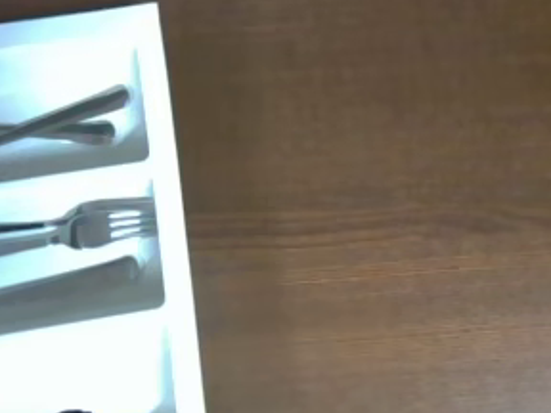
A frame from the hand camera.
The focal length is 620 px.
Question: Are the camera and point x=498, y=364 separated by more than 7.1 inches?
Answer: Yes

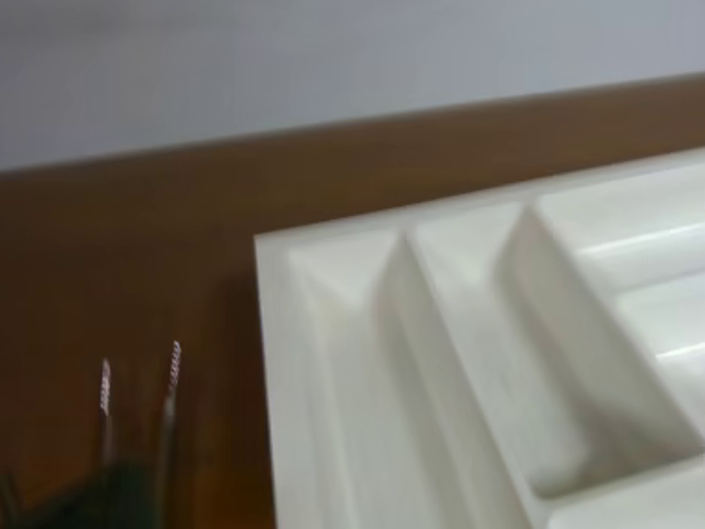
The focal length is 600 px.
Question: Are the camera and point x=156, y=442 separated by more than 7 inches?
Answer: Yes

